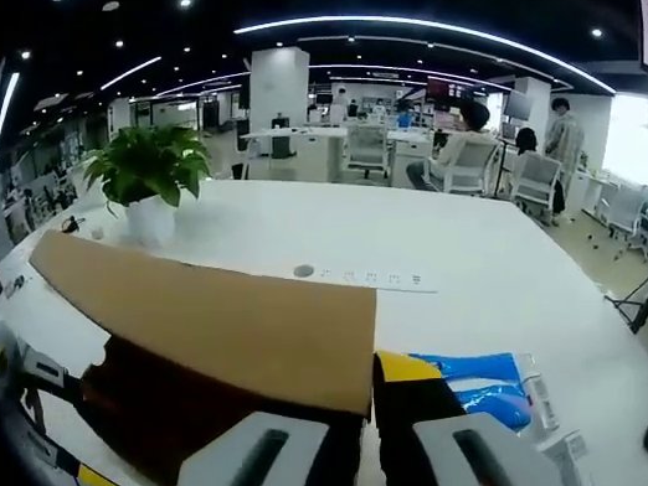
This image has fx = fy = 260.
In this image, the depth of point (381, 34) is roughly 376 cm.
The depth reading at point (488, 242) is 58 cm.
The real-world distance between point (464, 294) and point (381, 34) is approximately 535 cm.
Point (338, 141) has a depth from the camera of 312 cm.
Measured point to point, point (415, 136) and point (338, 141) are 98 cm apart.
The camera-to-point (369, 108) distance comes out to 558 cm.
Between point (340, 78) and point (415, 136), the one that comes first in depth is point (415, 136).
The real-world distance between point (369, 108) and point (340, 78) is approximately 104 cm.
